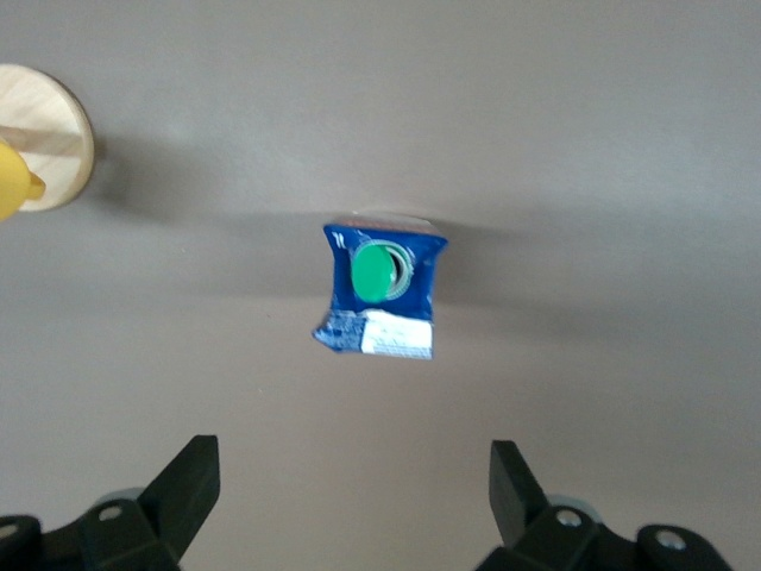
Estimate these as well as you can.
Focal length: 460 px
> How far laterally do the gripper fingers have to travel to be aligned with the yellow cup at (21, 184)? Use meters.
0.244 m left.
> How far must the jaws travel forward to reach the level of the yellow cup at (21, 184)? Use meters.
About 0.166 m.
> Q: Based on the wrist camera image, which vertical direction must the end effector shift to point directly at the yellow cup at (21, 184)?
Up.
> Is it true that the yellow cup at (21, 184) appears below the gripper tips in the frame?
No.
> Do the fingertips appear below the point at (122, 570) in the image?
No.
